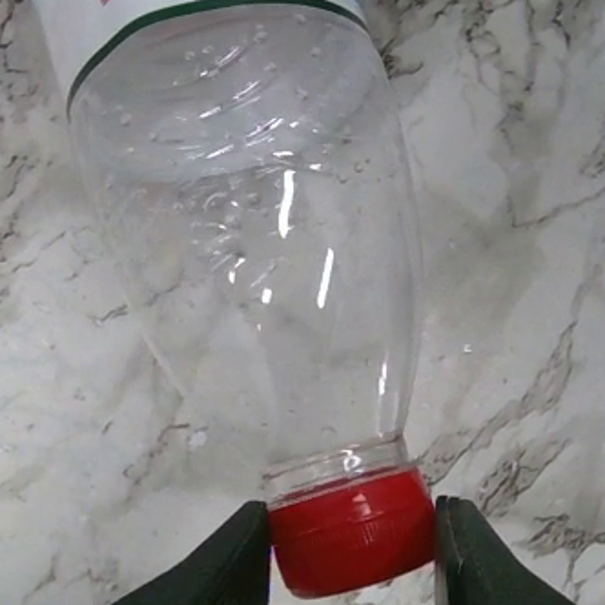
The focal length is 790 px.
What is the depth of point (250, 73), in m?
0.138
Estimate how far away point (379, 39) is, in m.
0.250
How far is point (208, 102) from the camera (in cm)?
13.8
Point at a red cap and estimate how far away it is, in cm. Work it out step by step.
Pixel: (348, 533)
Edge pixels: (275, 557), (432, 514)
Apparent span = √((432 − 275)² + (557 − 514)²) = 163 px
Real span ≈ 2.8 cm
Depth = focal length × real span / apparent span = 790 × 2.8 / 163 = 13.6 cm
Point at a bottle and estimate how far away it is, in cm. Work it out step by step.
Pixel: (221, 68)
Edge pixels: (130, 299), (415, 216)
Apparent span = √((415 − 130)² + (299 − 216)²) = 297 px
Real span ≈ 5.5 cm
Depth = focal length × real span / apparent span = 790 × 5.5 / 297 = 14.6 cm
